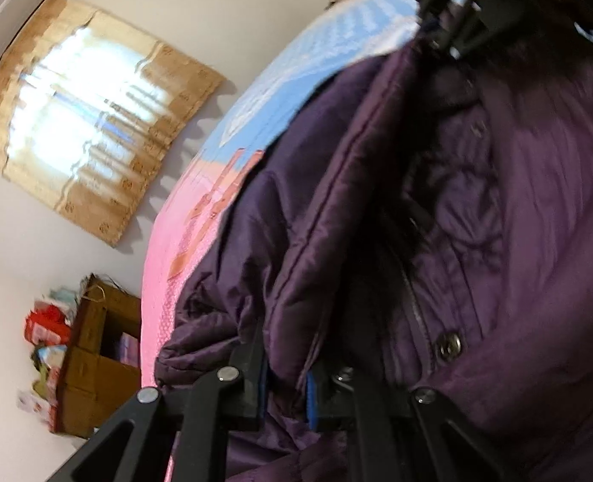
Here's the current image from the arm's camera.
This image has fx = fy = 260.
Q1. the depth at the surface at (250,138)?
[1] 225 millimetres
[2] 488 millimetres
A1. [2] 488 millimetres

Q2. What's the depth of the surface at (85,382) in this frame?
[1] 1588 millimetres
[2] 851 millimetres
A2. [2] 851 millimetres

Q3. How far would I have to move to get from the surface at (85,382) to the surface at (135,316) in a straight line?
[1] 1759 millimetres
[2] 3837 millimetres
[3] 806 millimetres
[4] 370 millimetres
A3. [3] 806 millimetres

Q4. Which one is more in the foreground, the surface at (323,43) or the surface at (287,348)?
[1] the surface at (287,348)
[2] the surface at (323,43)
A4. [1] the surface at (287,348)

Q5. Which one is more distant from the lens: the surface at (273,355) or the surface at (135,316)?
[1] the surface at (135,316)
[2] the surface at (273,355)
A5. [1] the surface at (135,316)

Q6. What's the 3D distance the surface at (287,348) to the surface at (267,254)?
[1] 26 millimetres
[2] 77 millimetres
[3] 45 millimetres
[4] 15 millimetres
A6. [3] 45 millimetres

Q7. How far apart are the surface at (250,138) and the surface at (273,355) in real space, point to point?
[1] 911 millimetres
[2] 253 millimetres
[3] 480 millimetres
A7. [3] 480 millimetres

